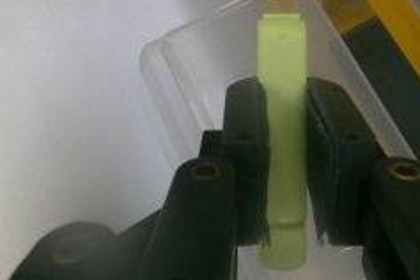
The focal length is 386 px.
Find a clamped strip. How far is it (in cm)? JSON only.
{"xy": [282, 131], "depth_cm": 9.1}
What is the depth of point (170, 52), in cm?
15.9
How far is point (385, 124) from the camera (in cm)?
14.6
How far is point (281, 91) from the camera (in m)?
0.089
